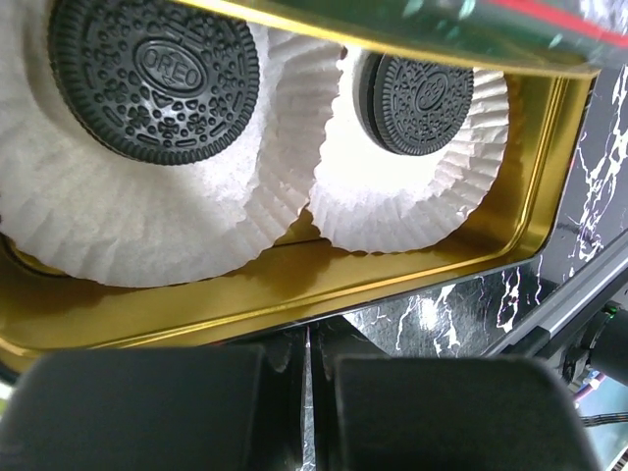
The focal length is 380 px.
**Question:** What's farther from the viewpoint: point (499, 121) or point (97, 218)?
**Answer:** point (499, 121)

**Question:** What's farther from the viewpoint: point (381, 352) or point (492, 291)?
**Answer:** point (492, 291)

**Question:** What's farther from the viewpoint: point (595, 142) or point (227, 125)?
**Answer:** point (595, 142)

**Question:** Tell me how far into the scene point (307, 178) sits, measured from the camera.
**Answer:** 11.7 centimetres

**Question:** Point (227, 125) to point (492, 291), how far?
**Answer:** 20.7 centimetres

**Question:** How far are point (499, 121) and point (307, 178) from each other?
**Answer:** 7.8 centimetres

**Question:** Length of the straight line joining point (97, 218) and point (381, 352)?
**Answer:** 8.2 centimetres

